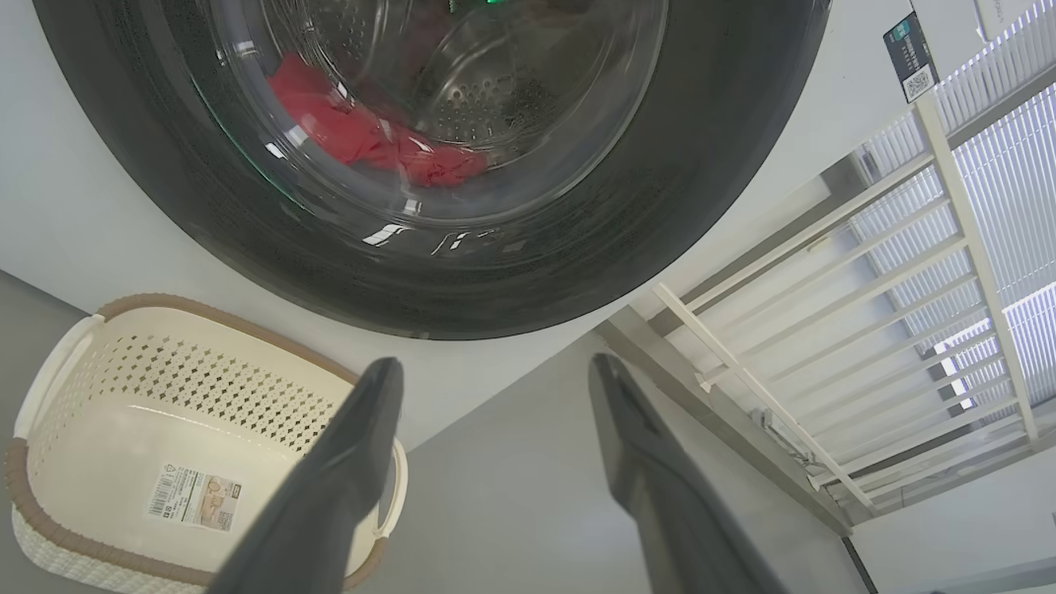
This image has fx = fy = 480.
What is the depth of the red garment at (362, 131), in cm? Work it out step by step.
Physical size ≈ 16.9 cm
Edges: (268, 81), (459, 184)
Apparent size = √((459 - 268)² + (184 - 81)²) = 217 px
Distance = focal length × physical size / apparent size = 480 × 16.9 / 217 = 37.4 cm
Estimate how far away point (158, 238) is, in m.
0.413
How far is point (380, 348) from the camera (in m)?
0.503
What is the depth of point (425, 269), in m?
0.393
